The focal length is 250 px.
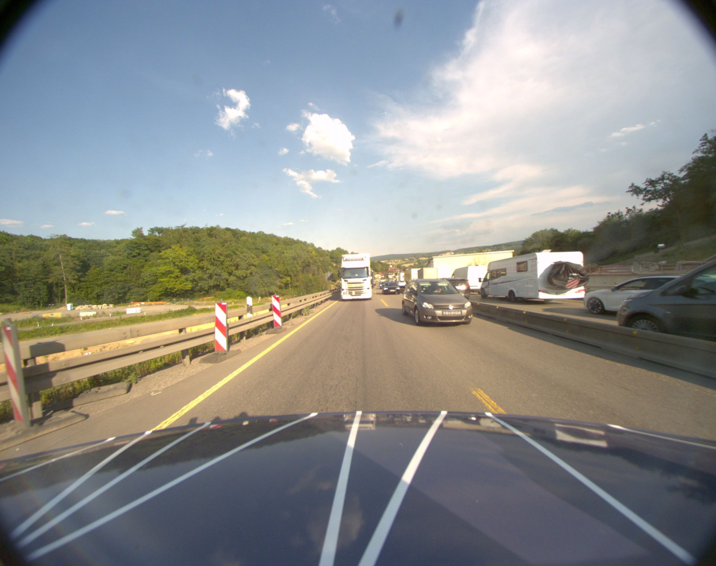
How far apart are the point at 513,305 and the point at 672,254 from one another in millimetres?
61878

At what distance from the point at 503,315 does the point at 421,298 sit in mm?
2812

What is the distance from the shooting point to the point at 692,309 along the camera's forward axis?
4.34 m

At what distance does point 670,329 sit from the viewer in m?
4.84

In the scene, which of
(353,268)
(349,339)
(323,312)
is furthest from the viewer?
(353,268)

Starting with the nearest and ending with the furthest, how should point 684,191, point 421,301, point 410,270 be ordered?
point 421,301 < point 410,270 < point 684,191

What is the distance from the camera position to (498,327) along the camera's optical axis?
8328 millimetres

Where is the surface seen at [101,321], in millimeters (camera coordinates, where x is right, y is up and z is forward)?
(-75132, -10440, 73345)

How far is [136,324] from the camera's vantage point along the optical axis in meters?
63.9

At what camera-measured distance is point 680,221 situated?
184 feet

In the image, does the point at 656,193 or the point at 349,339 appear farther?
the point at 656,193

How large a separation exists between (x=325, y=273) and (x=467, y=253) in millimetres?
65520

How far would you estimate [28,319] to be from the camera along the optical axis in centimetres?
6897

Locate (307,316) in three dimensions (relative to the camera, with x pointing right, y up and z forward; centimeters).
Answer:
(-253, -147, 1227)

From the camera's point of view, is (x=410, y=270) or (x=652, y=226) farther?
(x=652, y=226)

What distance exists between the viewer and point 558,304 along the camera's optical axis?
14022 mm

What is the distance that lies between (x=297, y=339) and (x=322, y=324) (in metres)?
2.55

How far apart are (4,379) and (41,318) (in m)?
110

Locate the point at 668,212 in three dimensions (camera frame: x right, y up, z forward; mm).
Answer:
(71124, 16909, 57881)

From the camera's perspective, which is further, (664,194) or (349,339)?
(664,194)

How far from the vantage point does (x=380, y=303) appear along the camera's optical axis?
58.3 feet

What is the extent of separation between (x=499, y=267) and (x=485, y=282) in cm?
261

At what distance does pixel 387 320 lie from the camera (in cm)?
1057
